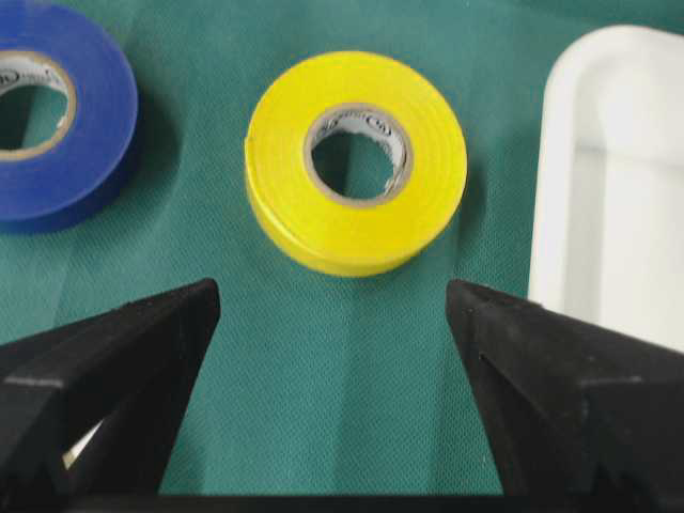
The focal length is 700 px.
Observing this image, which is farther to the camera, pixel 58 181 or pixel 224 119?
pixel 224 119

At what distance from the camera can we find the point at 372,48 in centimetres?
25.3

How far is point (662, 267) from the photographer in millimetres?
249

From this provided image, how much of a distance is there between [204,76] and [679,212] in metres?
0.18

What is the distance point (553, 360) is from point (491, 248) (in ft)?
0.50

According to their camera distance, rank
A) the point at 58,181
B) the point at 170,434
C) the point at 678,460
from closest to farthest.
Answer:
the point at 678,460
the point at 170,434
the point at 58,181

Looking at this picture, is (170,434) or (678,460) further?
(170,434)

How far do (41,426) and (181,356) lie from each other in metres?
0.05

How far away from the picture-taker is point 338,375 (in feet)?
0.74

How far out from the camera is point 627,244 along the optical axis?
0.817 ft

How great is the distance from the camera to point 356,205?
0.22 m

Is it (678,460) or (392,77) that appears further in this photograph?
(392,77)

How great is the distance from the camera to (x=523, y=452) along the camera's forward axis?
0.389ft

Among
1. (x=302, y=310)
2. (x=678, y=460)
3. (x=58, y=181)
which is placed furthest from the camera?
(x=302, y=310)

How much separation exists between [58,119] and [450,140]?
13.0cm

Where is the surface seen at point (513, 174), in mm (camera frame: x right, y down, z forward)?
(63, -33, 251)

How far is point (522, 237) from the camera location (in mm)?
246

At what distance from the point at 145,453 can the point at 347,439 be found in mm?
112

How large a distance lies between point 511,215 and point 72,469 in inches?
6.94

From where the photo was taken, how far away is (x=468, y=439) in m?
0.23

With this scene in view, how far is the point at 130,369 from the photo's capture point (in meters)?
0.11

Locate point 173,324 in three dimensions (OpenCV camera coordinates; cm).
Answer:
(-3.0, 1.0, 12.5)

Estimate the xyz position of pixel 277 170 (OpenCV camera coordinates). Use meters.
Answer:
(-0.019, -0.030, 0.219)
